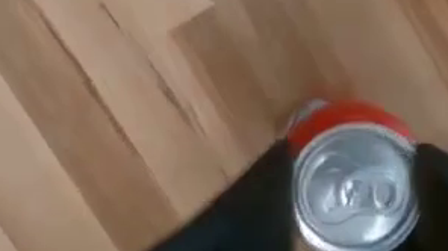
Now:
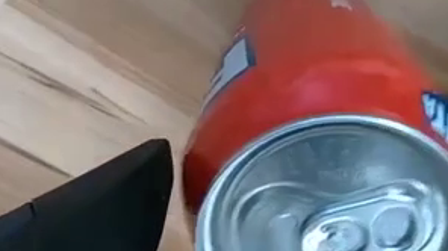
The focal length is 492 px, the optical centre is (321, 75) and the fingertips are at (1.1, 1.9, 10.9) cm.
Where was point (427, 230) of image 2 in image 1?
[399, 200]
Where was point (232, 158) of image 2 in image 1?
[320, 134]
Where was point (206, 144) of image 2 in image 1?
[300, 130]
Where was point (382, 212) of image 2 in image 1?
[381, 183]
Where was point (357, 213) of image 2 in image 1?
[370, 179]
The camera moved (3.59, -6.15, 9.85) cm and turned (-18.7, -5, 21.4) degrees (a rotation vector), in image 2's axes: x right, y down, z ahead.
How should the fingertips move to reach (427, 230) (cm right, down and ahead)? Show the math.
In image 1: (399, 200)
Lens distortion: small
Corrected for the turn = (399, 200) rotated by (18.7, 5, -21.4) degrees = (452, -4)
Disparity in y = -4 - 230 = -234 px
Pixels from centre = -4 - 75 = -79 px
Depth = (focal length * move down - pixels from centre * move ahead) / disparity = (492 * (-6.15) - (-79) * 9.85) / (-234) = (-3025.8 - (-778.15)) / (-234) = -2247.65 / (-234) = 9.6 cm
Right of the camera = (x - centre x) * depth / focal length = (427 - 321) * 9.6 / 492 = 2.1 cm
Down from the camera = (y - centre y) * depth / focal length = (230 - 75) * 9.6 / 492 = 3.0 cm
From the fingertips = (right, down, depth) - fingertips = (2.1, 3.0, 9.6) - (1.1, 1.9, 10.9) = (1.0, 1.1, -1.3) cm
Between the fingers? yes
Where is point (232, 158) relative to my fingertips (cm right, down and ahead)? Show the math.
In image 1: (320, 134)
Lens distortion: small
Corrected for the turn = (320, 134) rotated by (18.7, 5, -21.4) degrees = (354, -37)
Disparity in y = -37 - 158 = -195 px
Pixels from centre = -37 - 75 = -112 px
Depth = (focal length * move down - pixels from centre * move ahead) / disparity = (492 * (-6.15) - (-112) * 9.85) / (-195) = (-3025.8 - (-1103.2)) / (-195) = -1922.6 / (-195) = 9.9 cm
Right of the camera = (x - centre x) * depth / focal length = (232 - 321) * 9.9 / 492 = -1.8 cm
Down from the camera = (y - centre y) * depth / focal length = (158 - 75) * 9.9 / 492 = 1.7 cm
From the fingertips = (right, down, depth) - fingertips = (-1.8, 1.7, 9.9) - (1.1, 1.9, 10.9) = (-2.9, -0.2, -1.0) cm
Between the fingers? maybe
